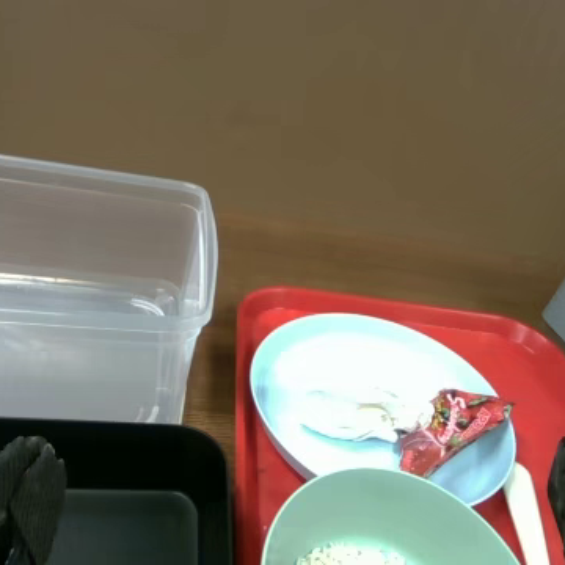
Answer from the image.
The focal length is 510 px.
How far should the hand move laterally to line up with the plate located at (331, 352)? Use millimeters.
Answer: I'd say 20 mm to the right.
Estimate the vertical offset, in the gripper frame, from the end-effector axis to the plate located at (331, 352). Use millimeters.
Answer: Go 155 mm down.
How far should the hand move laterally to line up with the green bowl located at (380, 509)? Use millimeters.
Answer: I'd say 41 mm to the right.
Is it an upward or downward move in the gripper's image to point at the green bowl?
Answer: Down, as the camera sees it.
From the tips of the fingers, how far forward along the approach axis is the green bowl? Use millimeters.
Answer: 124 mm more.
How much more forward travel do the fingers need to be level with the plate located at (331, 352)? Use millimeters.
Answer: 270 mm ahead.
